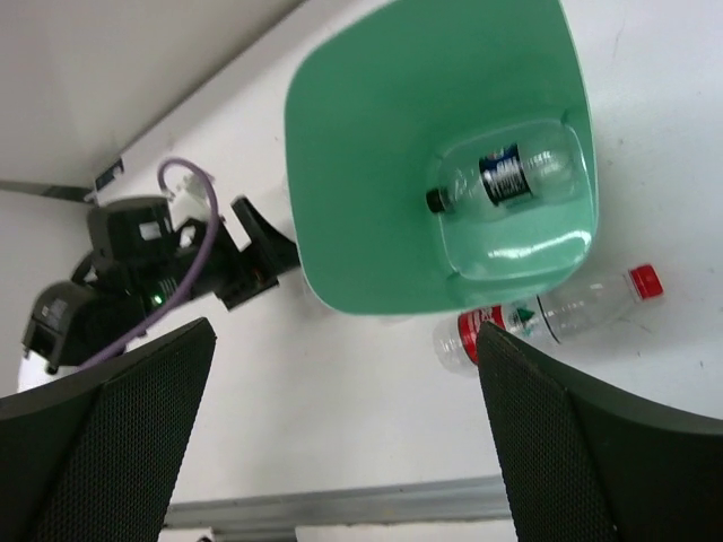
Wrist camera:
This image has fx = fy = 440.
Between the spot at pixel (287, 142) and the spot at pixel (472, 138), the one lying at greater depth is the spot at pixel (472, 138).
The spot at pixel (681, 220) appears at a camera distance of 42.1 cm.
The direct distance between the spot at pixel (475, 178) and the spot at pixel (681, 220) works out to 20.7 cm.
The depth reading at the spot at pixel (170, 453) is 11.8 cm.
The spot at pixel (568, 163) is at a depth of 46.2 cm.
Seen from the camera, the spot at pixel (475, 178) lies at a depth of 51.0 cm.
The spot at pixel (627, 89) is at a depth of 44.3 cm.
